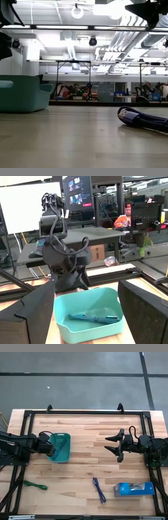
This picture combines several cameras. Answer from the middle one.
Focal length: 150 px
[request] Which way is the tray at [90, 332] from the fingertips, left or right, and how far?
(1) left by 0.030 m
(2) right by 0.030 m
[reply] 2
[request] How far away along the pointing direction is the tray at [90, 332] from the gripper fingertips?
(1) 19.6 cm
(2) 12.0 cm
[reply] 1
